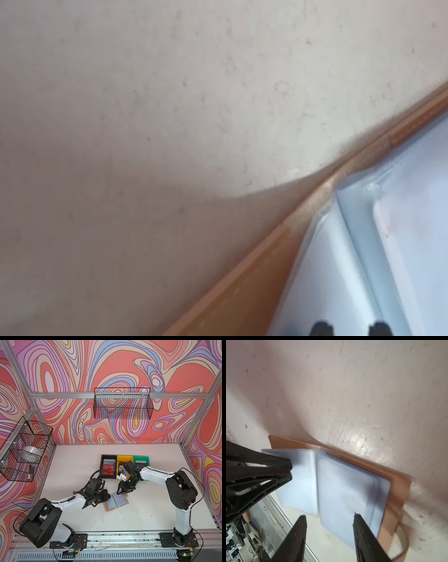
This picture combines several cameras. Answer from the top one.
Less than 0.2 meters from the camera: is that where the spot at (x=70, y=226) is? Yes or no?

yes

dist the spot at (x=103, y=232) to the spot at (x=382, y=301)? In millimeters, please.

~86 millimeters

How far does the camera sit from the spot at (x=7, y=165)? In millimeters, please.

~88 millimeters

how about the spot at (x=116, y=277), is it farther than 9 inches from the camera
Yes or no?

no

